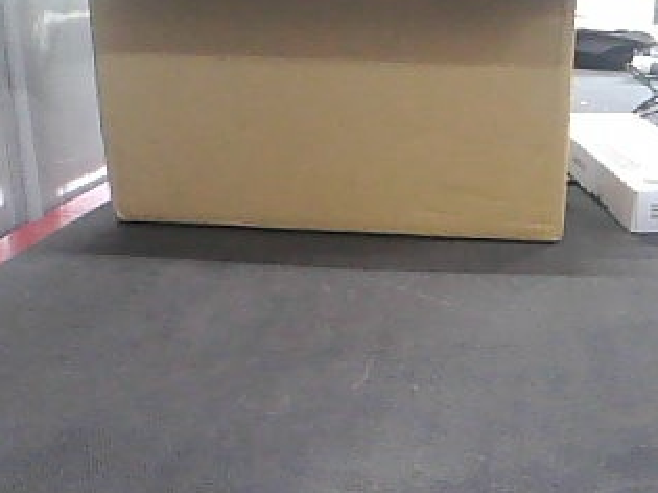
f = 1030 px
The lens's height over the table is 25 cm.
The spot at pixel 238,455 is 0 cm above the table.
